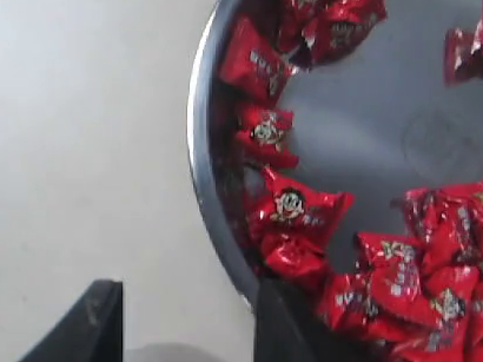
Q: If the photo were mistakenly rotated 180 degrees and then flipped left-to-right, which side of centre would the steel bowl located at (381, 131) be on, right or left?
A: Right.
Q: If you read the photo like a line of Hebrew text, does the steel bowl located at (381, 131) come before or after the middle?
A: Before.
